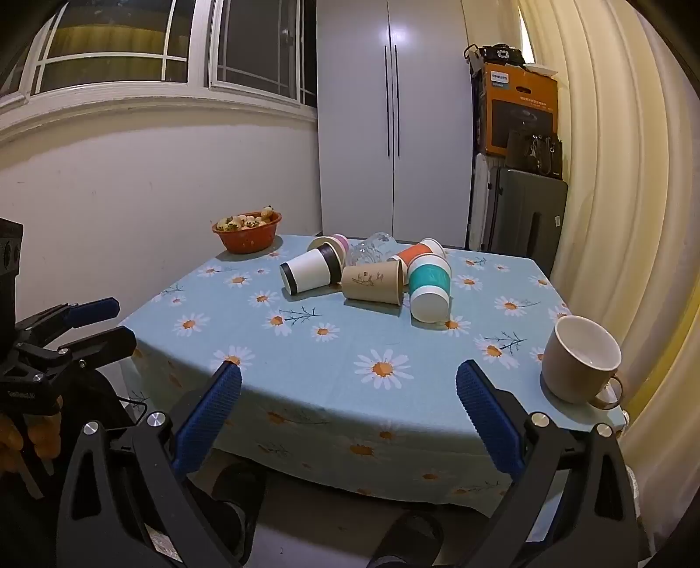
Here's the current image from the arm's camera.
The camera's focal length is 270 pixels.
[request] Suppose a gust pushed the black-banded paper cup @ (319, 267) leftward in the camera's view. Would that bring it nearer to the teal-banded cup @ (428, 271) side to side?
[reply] no
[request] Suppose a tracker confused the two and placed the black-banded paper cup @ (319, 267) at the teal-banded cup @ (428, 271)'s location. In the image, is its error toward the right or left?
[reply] right
